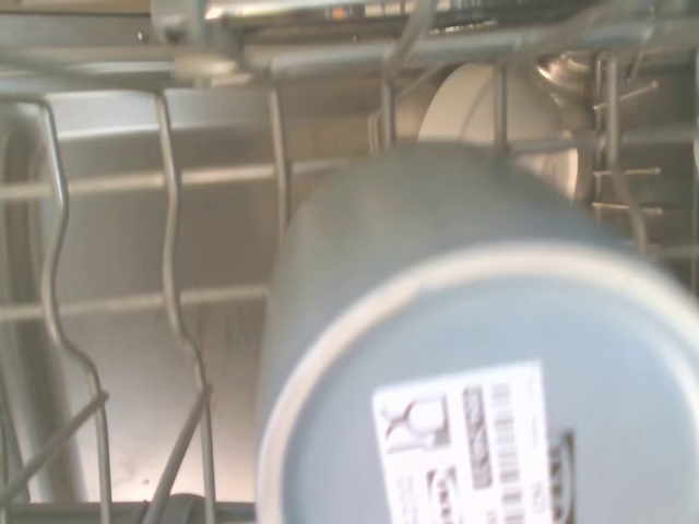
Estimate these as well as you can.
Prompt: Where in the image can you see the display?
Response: No display visible

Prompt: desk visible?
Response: No

Prompt: Tell me the distance from the viewpoint to the grey-blue mug cup at [459, 360]. Spell it out.
Response: Ten centimetres

